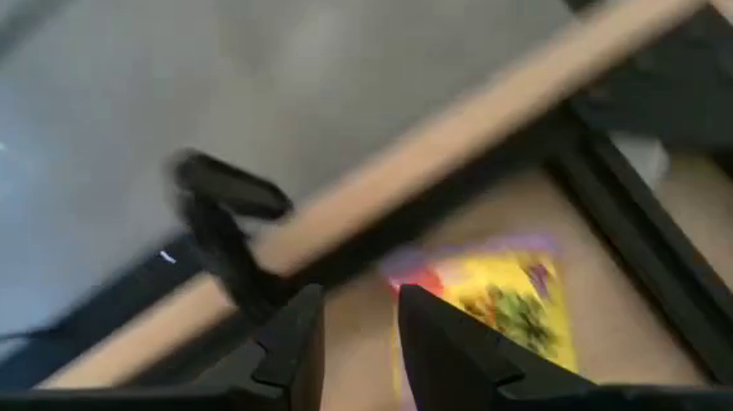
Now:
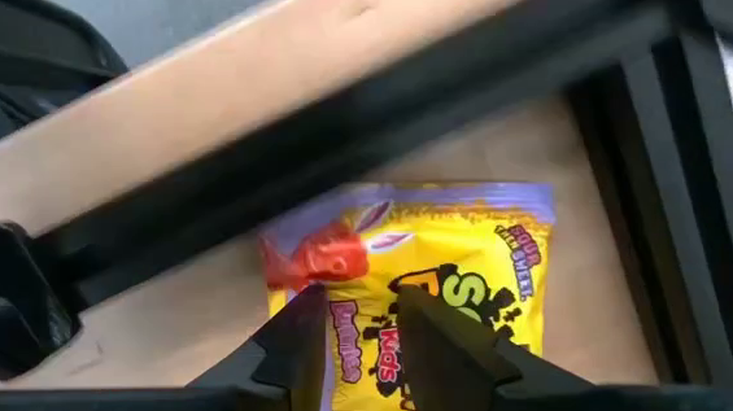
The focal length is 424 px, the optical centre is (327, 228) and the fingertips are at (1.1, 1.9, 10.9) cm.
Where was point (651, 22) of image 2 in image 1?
[567, 132]
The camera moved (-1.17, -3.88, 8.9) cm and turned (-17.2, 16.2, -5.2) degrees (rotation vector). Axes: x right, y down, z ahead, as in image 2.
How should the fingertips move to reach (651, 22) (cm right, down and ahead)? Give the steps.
Match in image 1: (567, 132)
Lens distortion: small
Corrected for the turn = (567, 132) rotated by (17.2, -16.2, 5.2) degrees = (456, 22)
Disparity in x = 456 - 651 = -195 px
Pixels from centre = 456 - 327 = 129 px
Depth = (focal length * move right - pixels from centre * move ahead) / disparity = (424 * (-1.17) - 129 * 8.9) / (-195) = (-496.08 - 1148.1) / (-195) = -1644.18 / (-195) = 8.4 cm
Right of the camera ~ 6.6 cm
Down from the camera ~ -4.2 cm
Offset = (right, down, depth) - fingertips = (6.6, -4.2, 8.4) - (1.1, 1.9, 10.9) = (5.5, -6.1, -2.5) cm
Would closing now pinch that exact spot? no
